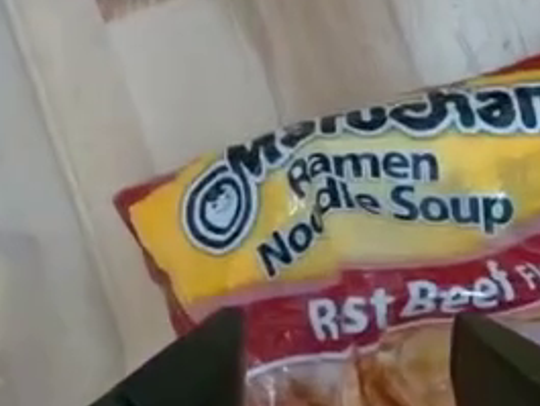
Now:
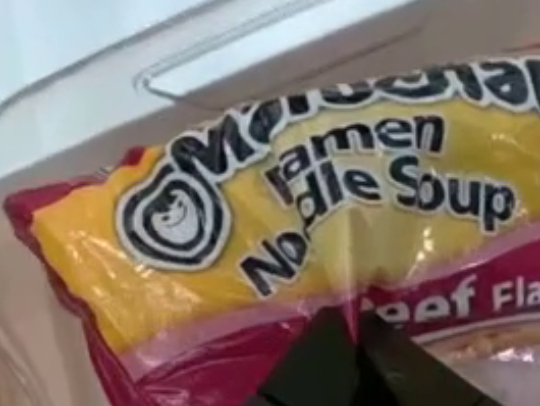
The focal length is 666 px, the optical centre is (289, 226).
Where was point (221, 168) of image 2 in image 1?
moved
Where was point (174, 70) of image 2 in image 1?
out of view
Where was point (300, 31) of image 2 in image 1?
out of view
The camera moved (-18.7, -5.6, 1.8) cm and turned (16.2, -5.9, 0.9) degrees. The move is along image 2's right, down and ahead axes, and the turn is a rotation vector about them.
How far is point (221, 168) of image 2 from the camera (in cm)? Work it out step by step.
In image 1: it moved, so can't triangulate
Depth by eye ≈ 11.4 cm
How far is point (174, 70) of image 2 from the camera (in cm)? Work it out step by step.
In image 1: out of view, so can't triangulate
Depth by eye ≈ 15.5 cm
